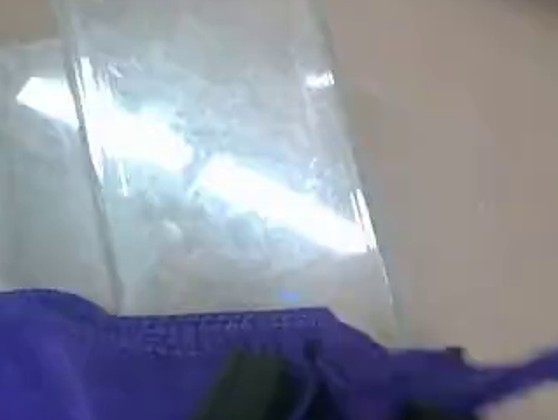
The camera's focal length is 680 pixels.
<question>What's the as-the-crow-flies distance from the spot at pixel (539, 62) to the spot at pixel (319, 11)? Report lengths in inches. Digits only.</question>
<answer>7.4</answer>
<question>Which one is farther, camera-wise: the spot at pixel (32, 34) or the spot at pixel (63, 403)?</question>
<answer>spot at pixel (32, 34)</answer>
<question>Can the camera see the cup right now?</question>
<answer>nope</answer>
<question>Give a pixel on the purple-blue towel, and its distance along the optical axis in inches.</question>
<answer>(51, 377), 8.9in</answer>
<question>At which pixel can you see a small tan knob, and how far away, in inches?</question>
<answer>can't see any small tan knob</answer>
